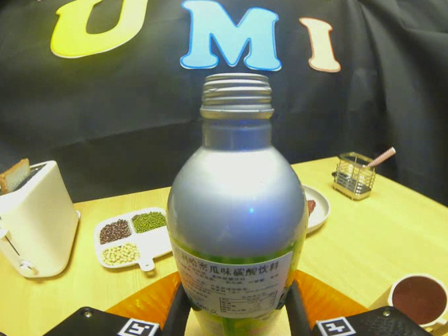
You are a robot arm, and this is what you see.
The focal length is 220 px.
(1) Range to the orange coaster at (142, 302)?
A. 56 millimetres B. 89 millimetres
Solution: B.
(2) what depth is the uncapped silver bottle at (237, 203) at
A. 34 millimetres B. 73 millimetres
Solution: B.
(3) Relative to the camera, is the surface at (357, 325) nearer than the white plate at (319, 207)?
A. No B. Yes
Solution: B.
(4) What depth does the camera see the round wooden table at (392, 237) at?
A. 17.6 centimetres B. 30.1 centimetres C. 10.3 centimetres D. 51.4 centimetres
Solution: B.
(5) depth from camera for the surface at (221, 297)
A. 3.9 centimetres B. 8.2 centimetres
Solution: B.
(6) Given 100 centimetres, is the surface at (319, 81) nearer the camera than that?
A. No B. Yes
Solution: B.
